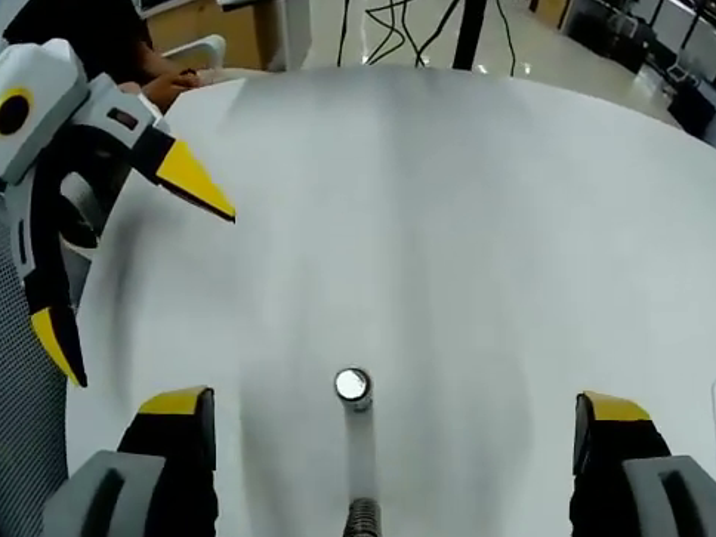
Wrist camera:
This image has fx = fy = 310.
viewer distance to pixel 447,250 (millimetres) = 207
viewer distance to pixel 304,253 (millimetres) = 208
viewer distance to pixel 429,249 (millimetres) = 208
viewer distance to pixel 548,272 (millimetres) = 196
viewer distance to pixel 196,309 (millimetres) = 190
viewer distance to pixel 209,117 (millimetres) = 299
